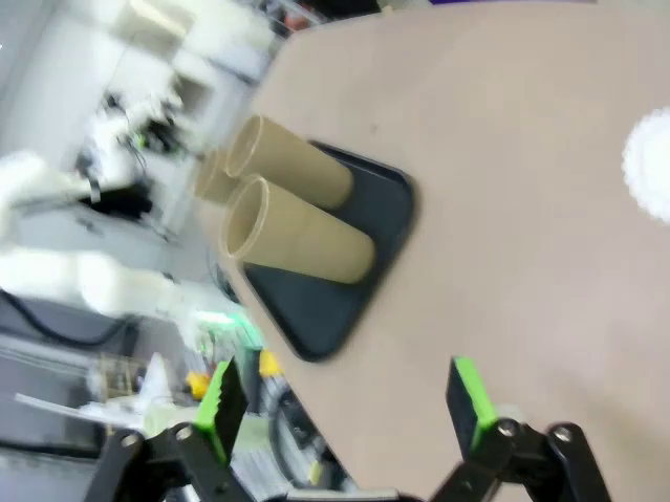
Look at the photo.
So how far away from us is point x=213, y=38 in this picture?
351.8 centimeters.
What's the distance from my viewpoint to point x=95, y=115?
320.5 centimeters.
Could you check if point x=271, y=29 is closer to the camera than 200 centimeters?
No.
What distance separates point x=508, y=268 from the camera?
31.6 centimeters.
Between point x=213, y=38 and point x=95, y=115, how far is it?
148.3 centimeters.
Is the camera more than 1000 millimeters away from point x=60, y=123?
Yes.
